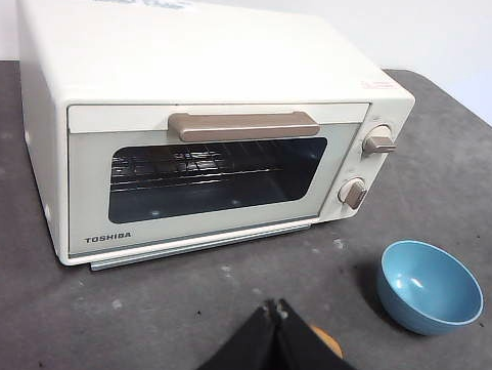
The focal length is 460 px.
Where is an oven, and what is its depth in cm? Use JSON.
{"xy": [205, 118], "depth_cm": 38.0}
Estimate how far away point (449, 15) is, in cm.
115.2
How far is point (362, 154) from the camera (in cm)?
52.6
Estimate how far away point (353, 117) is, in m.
0.473
